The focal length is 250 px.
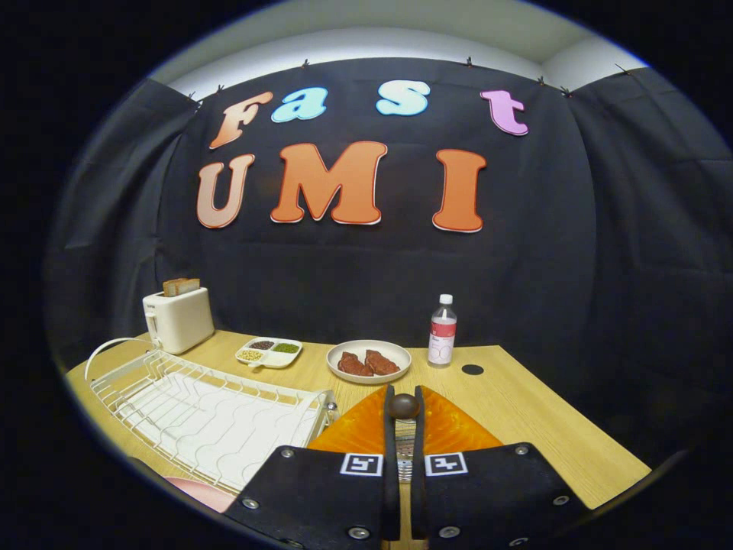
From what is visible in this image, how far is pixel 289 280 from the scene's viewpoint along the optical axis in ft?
2.42

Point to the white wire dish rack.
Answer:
(212,416)

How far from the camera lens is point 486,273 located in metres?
0.66

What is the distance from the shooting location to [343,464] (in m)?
0.06

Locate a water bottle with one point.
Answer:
(442, 331)

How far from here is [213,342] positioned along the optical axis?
0.58m

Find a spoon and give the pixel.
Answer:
(404, 405)

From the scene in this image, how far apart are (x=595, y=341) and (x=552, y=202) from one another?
1.821 ft

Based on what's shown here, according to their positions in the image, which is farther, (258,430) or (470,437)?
(258,430)

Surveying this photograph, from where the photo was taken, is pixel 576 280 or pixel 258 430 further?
pixel 576 280

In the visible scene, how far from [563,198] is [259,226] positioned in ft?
3.26

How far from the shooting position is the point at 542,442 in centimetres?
20.6

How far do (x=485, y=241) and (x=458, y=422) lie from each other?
2.170ft

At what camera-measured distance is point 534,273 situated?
24.99 inches

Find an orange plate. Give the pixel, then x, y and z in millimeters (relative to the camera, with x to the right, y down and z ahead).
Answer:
[353,437], at (-8, 78, 85)

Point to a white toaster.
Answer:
(178, 319)

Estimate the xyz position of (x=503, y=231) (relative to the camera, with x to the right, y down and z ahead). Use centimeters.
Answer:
(39.2, -14.9, 63.9)

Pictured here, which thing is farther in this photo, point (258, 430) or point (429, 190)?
point (429, 190)

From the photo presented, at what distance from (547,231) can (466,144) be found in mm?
403

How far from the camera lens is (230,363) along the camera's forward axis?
1.570 ft

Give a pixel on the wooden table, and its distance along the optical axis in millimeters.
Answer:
(556, 435), 210 millimeters

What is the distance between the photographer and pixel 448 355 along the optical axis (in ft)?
1.64

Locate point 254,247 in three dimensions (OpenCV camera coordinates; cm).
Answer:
(-36.1, -10.1, 74.4)
